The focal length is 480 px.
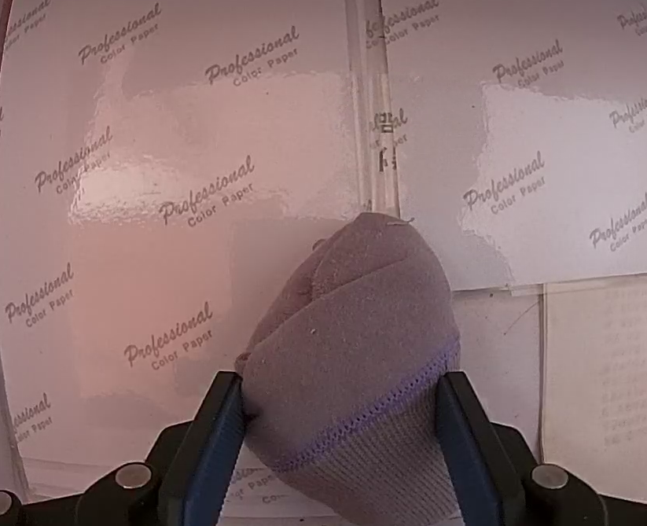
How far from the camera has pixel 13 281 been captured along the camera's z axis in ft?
0.491

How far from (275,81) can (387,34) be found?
0.137ft

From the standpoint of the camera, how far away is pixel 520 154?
15.1cm

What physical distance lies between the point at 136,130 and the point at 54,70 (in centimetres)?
4.7

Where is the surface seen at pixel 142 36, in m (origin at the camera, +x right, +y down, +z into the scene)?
(-0.066, -0.081, 0.151)

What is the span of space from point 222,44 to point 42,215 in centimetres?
8.7

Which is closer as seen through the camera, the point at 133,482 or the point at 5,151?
the point at 133,482

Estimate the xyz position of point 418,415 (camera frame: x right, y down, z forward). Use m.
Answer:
(0.022, 0.036, 0.110)

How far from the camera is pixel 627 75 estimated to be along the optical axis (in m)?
0.151

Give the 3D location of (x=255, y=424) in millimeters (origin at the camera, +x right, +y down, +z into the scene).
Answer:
(-17, 40, 114)

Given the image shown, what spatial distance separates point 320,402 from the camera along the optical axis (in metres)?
0.110

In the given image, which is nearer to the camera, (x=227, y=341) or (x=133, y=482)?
(x=133, y=482)

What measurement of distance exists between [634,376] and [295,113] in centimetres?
15.6

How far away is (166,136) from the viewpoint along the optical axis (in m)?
0.151

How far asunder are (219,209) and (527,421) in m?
0.127

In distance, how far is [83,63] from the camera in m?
0.151

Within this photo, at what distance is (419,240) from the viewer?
0.430 ft

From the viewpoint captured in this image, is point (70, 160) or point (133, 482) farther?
point (70, 160)

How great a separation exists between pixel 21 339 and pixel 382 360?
0.129 metres

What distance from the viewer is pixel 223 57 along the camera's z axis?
15.1cm

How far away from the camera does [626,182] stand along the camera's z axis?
15.1cm
